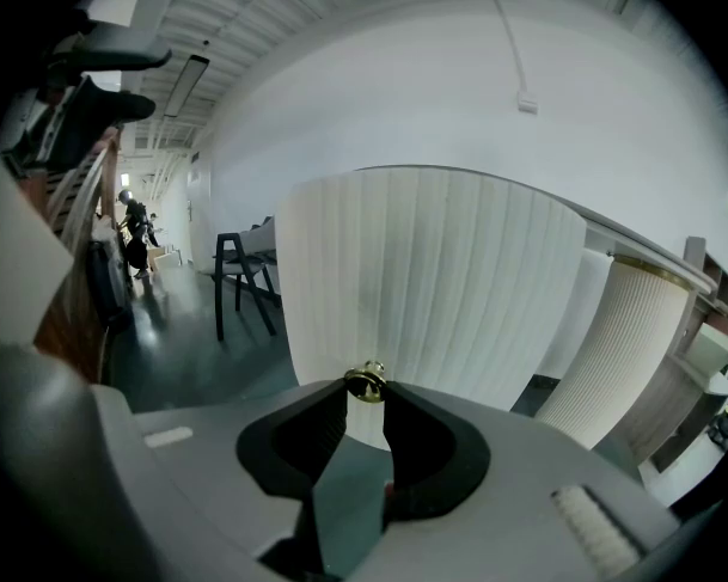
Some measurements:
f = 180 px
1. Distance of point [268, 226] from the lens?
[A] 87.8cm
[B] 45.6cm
A
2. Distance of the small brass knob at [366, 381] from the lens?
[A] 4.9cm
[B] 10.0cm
B
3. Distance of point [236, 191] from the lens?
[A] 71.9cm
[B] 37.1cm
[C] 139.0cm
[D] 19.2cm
C
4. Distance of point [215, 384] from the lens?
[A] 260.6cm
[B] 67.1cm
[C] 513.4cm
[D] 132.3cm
B
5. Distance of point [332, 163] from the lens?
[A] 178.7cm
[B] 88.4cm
B
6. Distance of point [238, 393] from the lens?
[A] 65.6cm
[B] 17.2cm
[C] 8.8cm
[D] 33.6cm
A
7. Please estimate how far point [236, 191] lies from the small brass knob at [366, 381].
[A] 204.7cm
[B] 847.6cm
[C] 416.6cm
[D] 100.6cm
A
